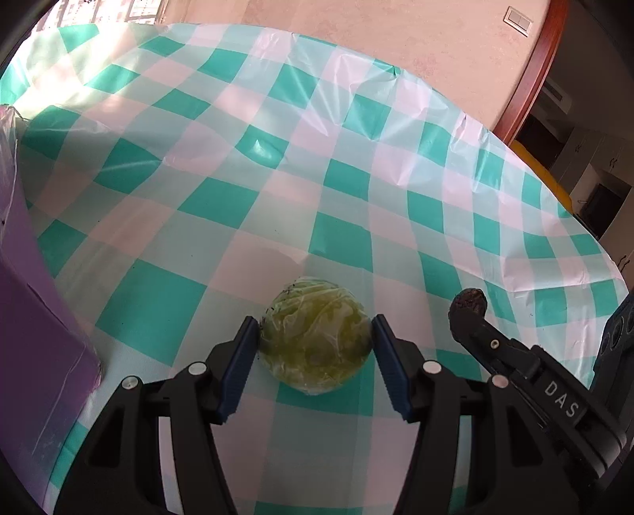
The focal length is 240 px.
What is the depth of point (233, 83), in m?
0.256
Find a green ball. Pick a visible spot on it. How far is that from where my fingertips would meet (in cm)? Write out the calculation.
Where the fingertips would meet: at (315, 324), depth ≈ 13.1 cm
Green ball: at (316, 340), depth ≈ 9.4 cm
Forward = object depth − fingertip depth = 9.4 − 13.1 = -3.7 cm
Right of the fingertips ≈ 0.0 cm
Down from the fingertips ≈ -0.3 cm
Distance = √(forward² + right² + down²) = √((-3.7)² + 0.0² + (-0.3)²) = 3.7 cm
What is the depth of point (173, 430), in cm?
4.4
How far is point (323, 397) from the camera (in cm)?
11.9
